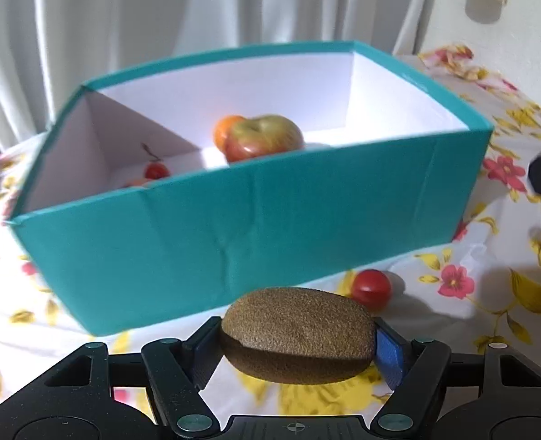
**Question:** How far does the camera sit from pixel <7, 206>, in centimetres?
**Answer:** Approx. 32.6 centimetres

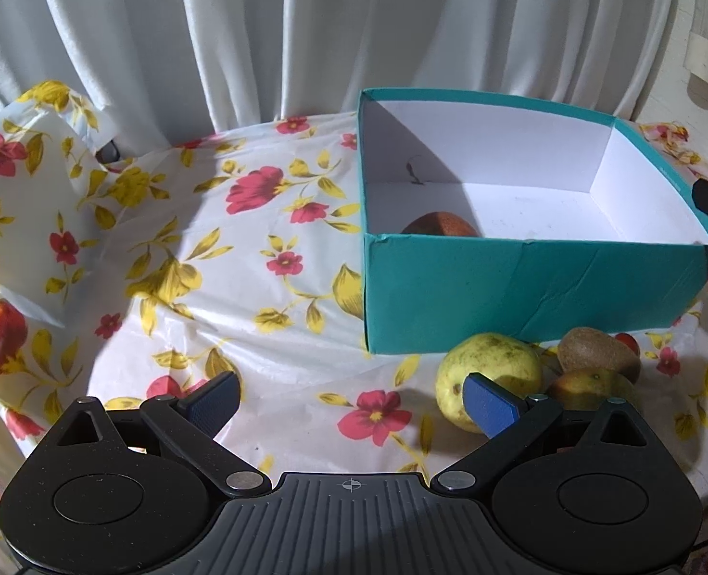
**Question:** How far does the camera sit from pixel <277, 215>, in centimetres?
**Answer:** Approx. 35.1 centimetres

